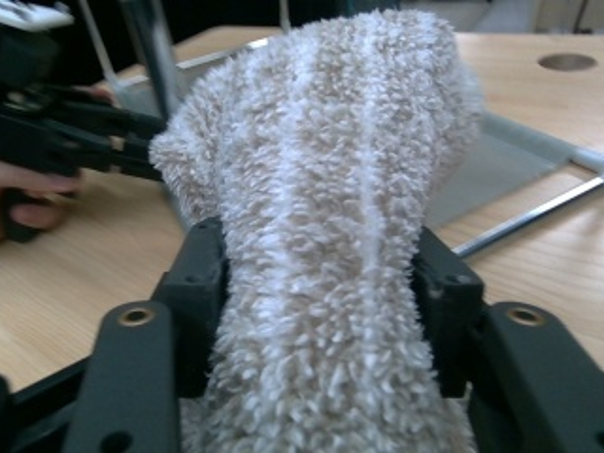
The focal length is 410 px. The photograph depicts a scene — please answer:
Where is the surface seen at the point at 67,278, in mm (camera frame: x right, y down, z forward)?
(-159, 35, 266)

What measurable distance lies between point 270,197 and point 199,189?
1.10 inches

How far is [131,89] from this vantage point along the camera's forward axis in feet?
1.76

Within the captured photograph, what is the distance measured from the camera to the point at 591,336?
0.643 ft

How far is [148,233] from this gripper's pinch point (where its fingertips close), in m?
0.21

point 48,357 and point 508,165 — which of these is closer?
point 48,357

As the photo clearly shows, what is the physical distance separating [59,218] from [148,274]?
0.397ft

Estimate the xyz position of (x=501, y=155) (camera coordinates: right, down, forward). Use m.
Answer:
(0.148, -0.053, 0.316)

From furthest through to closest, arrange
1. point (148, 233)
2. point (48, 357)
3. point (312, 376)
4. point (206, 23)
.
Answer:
point (206, 23) > point (148, 233) > point (48, 357) > point (312, 376)

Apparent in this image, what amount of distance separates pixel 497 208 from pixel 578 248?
50mm

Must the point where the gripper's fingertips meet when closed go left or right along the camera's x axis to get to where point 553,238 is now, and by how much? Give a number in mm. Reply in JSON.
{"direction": "right", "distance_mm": 144}

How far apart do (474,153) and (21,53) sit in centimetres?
31.1

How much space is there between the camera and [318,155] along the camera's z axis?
0.08 metres

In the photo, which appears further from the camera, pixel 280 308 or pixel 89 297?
pixel 89 297

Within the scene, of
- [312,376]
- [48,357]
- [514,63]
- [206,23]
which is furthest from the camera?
[206,23]

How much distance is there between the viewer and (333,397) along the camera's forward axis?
2.44 inches

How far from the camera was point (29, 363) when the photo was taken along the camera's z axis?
216mm

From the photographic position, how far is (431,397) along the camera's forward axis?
0.224 ft

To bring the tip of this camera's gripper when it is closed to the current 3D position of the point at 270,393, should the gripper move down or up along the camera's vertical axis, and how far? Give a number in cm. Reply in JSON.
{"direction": "down", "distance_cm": 1.9}

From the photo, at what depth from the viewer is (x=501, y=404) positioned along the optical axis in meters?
0.07

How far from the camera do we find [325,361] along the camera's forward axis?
0.06 metres

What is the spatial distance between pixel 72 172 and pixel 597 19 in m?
1.61

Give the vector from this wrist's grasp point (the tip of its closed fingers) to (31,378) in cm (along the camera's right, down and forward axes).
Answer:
(-14.6, 7.5, 9.6)

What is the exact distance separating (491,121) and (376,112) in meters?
0.32

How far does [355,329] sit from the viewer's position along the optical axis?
0.07m

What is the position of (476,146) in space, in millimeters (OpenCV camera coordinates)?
(135, -62, 328)
